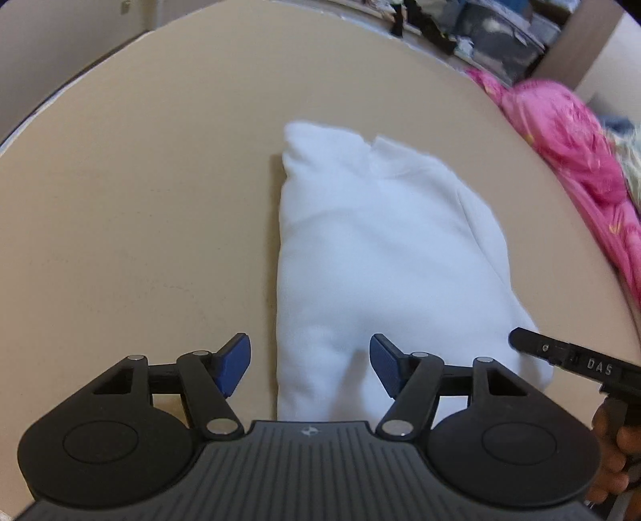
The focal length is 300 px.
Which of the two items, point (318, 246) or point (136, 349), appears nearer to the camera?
point (136, 349)

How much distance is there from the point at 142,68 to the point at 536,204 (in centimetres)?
82.2

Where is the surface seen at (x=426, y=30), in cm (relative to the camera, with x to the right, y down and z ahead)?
(73.1, -155.5, 138.1)

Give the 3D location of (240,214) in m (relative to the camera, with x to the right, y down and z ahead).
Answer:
(-0.064, -0.046, 0.249)

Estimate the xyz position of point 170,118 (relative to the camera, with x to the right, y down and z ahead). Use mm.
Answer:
(-170, -177, 291)

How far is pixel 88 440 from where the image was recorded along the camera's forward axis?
4.4 centimetres

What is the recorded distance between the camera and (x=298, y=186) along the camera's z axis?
0.23m

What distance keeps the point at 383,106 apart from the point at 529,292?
1.302ft

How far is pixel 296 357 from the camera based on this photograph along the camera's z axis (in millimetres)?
171

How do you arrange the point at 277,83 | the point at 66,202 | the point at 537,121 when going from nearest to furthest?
the point at 66,202, the point at 277,83, the point at 537,121

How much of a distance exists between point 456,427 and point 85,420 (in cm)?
9.0

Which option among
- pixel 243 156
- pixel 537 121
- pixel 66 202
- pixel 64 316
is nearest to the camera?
pixel 64 316

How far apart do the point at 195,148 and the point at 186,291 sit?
0.16 m

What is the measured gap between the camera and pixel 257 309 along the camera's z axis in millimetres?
209

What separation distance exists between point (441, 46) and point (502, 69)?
0.55 meters

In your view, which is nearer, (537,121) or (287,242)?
(287,242)

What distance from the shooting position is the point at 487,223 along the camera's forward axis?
0.925 feet

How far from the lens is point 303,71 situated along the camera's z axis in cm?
46.3

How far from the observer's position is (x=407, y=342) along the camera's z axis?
190 millimetres

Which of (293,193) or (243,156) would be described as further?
(243,156)

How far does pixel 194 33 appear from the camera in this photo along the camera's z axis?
0.47 metres

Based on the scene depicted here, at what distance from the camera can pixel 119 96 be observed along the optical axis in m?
0.29

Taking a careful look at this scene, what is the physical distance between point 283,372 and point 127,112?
1.144 feet
